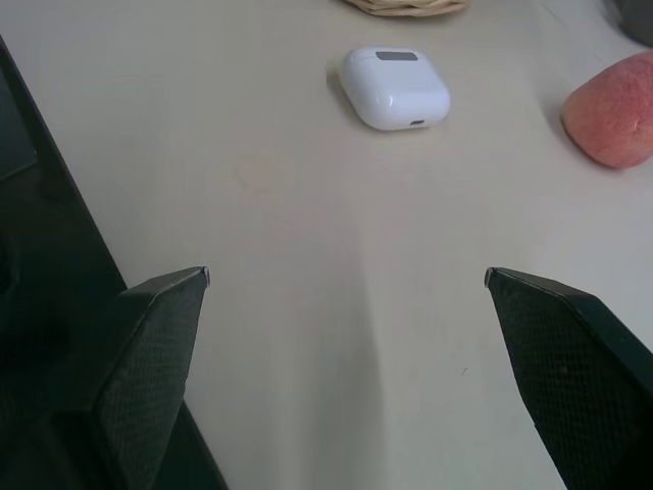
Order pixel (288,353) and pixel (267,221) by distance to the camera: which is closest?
pixel (288,353)
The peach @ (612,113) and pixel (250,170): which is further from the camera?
the peach @ (612,113)
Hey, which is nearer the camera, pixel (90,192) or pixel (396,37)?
pixel (90,192)
